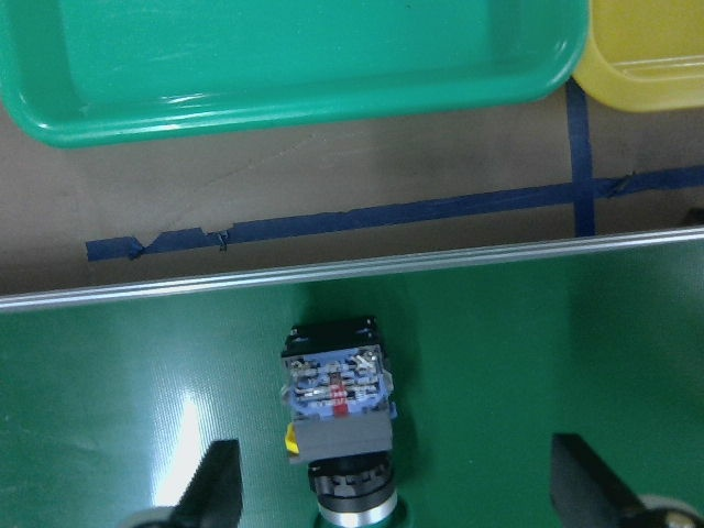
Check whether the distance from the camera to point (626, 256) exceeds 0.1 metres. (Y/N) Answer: Y
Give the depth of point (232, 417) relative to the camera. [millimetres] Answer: 199 millimetres
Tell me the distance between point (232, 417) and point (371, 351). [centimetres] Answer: 6.4 centimetres
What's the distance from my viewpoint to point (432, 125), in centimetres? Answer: 24.7 centimetres
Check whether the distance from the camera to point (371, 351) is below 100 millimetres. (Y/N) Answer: N
